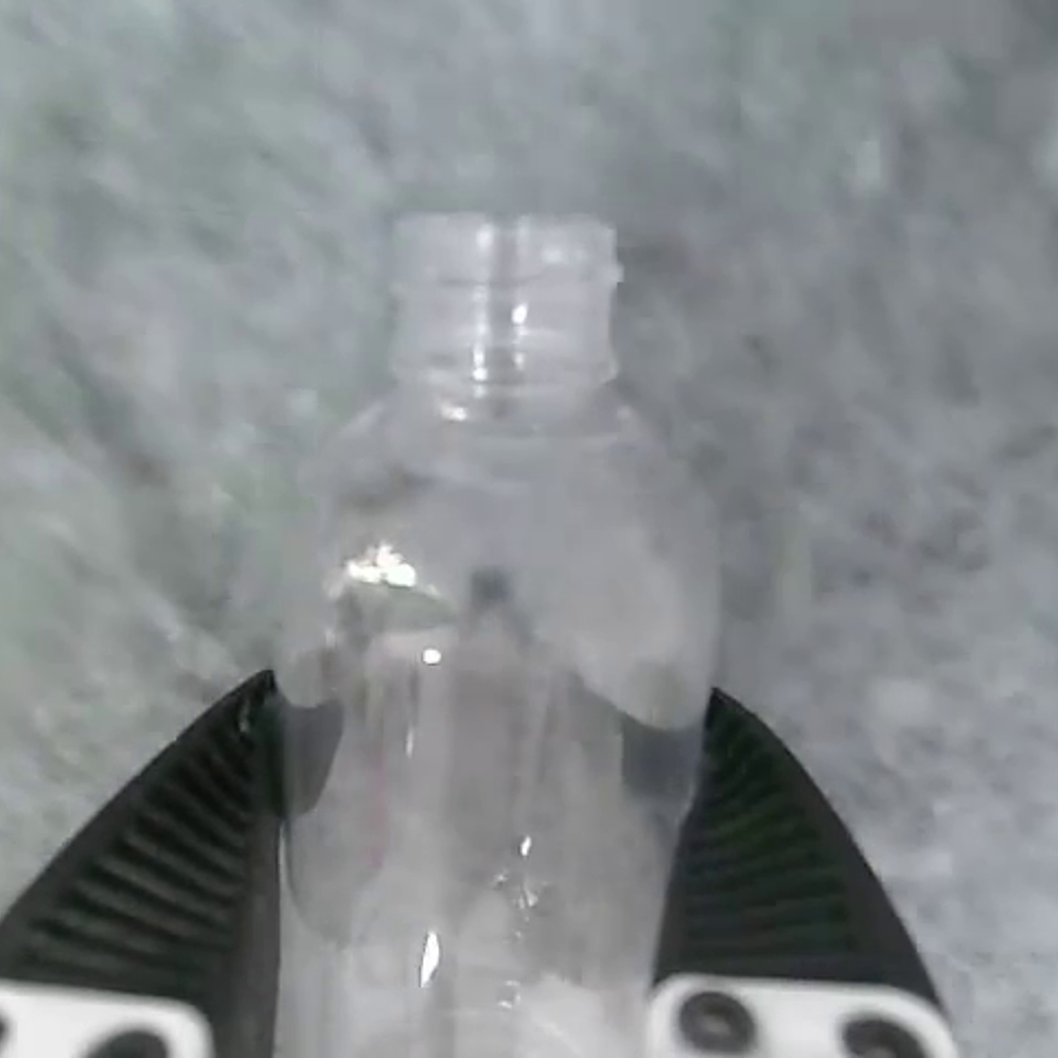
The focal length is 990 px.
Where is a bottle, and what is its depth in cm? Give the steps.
Location: (494, 666)
Edges: (283, 635), (715, 635)
Size in pixels = 715 - 283 = 432 px
Actual size ≈ 5.4 cm
Depth = focal length * actual size / size in pixels = 990 * 5.4 / 432 = 12.4 cm
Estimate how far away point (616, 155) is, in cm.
11.2
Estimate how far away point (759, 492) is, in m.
0.126
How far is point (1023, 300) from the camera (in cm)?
12.0
